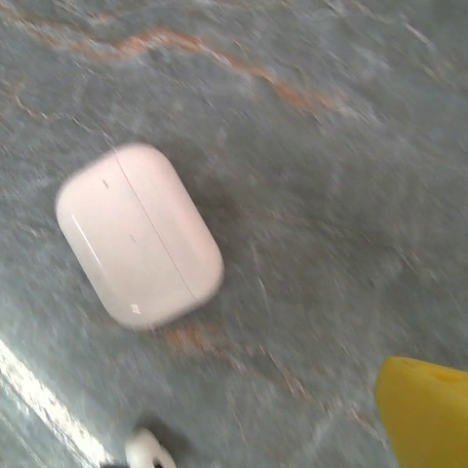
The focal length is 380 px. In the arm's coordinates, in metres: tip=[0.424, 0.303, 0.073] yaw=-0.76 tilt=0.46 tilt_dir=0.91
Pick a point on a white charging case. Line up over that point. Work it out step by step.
White charging case: pixel (136, 231)
Spot straight below the gripper: (192, 324)
Offset right in the image ≈ -0.017 m
Offset up in the image ≈ 0.036 m
Image right, in the arm's axes = (cos(yaw), sin(yaw)) = (cos(-0.76), sin(-0.76)) = (0.725, -0.689)
Image up, in the arm's axes = (-sin(yaw), cos(yaw)) = (0.689, 0.725)
Move = offset right · image right + offset up · image up = -0.017 · (0.725, -0.689) + 0.036 · (0.689, 0.725) = (0.012, 0.038) m
Target = tip + move = (0.424, 0.303) + (0.012, 0.038) = (0.436, 0.341) m
Distance to move = √(0.012² + 0.038²) = 0.040 m
Lined up already (within 0.02 m)? 0.040 ≥ 0.02, so no
